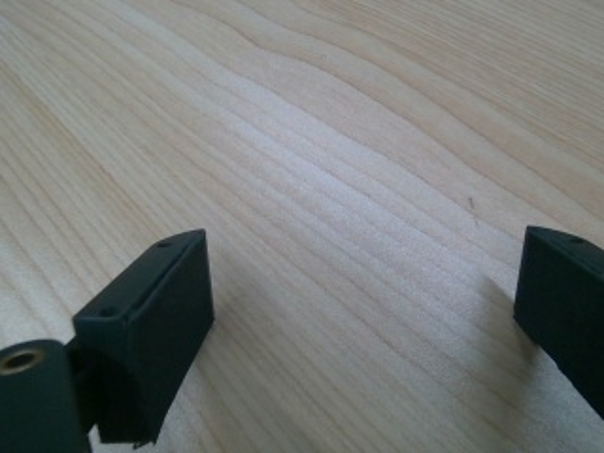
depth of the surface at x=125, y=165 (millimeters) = 130
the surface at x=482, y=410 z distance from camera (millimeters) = 90
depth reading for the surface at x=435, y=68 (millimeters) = 142
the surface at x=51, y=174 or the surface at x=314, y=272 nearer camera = surface at x=314, y=272
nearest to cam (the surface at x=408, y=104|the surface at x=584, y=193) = surface at x=584, y=193
